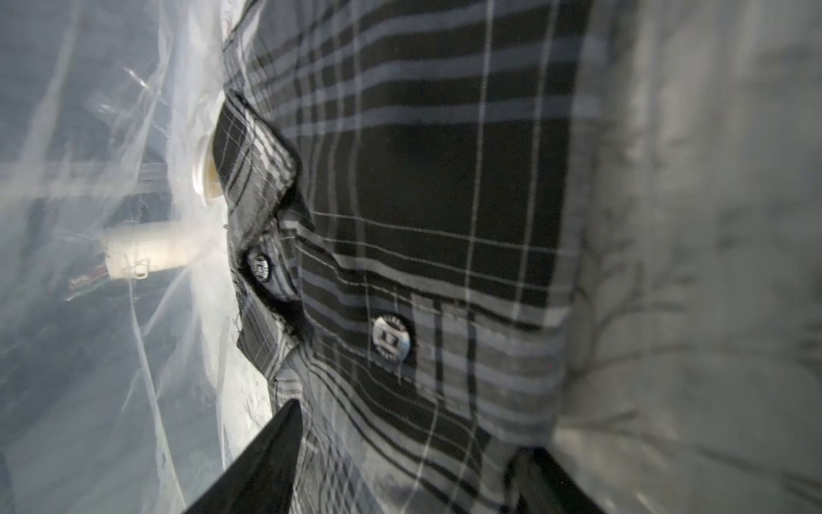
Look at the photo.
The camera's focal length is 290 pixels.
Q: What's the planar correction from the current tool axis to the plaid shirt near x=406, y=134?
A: Move the gripper 0.001 metres to the right and 0.080 metres up.
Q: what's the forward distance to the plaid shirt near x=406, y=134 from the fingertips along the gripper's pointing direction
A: Roughly 0.015 metres ahead of the tips.
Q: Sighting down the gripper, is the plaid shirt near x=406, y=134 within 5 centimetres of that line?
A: No
